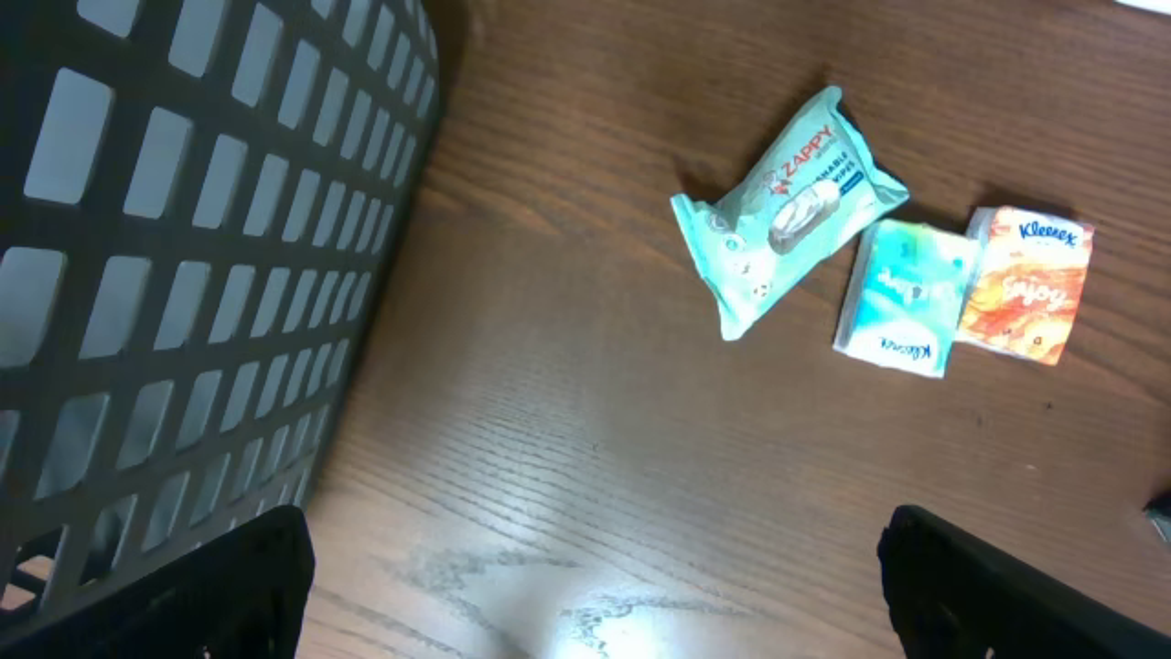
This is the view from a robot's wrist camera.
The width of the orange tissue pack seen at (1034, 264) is 52 millimeters.
